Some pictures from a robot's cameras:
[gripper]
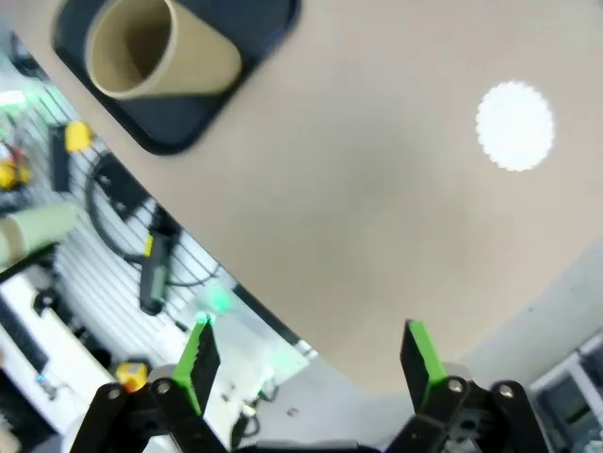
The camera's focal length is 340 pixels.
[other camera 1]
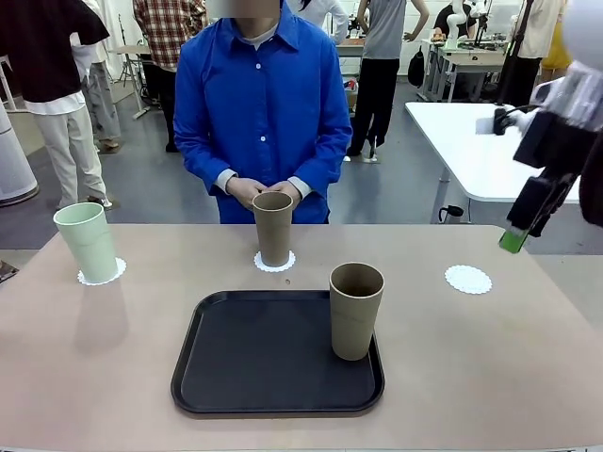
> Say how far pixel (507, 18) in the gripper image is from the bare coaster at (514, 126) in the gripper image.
12.2 cm
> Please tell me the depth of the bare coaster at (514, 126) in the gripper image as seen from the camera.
30.6 cm
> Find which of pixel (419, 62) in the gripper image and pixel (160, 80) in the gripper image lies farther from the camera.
pixel (419, 62) in the gripper image
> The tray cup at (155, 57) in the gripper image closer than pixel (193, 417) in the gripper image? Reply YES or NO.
NO
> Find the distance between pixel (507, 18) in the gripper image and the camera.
26.9 cm
